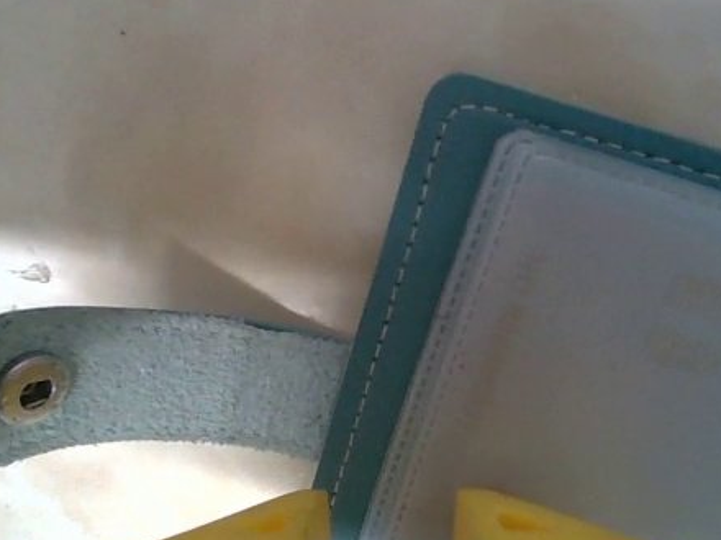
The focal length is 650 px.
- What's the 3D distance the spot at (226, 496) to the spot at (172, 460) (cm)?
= 1.1
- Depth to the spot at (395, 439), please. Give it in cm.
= 8.7
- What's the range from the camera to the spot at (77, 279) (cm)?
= 10.8
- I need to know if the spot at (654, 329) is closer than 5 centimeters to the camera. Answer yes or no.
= No
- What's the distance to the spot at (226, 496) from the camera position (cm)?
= 11.1
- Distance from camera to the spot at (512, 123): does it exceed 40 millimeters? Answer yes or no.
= Yes
